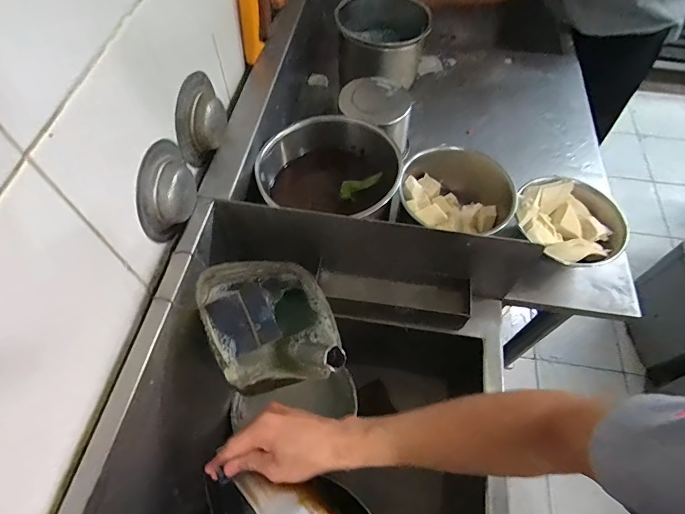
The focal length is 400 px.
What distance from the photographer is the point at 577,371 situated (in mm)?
1384

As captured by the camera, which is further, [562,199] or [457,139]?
[457,139]

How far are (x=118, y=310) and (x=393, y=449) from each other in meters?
0.296

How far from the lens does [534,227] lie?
22.11 inches

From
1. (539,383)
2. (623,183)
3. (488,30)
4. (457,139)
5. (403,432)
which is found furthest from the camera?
(623,183)

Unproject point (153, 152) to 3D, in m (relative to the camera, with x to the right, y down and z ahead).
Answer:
(-0.191, -0.106, 0.406)

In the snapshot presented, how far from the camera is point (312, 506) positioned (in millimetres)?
391

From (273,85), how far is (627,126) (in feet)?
6.542

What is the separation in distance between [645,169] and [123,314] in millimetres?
2441

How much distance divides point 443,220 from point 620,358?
4.002ft

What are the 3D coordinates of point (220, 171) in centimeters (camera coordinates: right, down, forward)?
(-15.3, -10.6, 50.3)

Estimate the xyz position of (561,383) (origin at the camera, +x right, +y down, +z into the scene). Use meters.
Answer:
(0.725, 0.416, 1.329)

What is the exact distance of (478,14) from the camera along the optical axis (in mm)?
1199

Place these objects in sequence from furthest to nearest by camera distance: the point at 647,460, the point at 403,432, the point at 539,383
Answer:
the point at 539,383, the point at 403,432, the point at 647,460

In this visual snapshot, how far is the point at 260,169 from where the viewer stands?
1.780ft

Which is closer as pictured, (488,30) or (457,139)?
(457,139)

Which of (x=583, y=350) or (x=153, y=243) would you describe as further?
(x=583, y=350)

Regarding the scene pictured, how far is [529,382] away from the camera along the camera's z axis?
1288 mm

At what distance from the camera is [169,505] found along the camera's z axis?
0.536m

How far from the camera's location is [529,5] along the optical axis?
0.974 metres

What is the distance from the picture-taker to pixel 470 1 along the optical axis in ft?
3.961

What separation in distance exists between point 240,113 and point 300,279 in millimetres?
268

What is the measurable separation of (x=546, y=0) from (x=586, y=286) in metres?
0.703
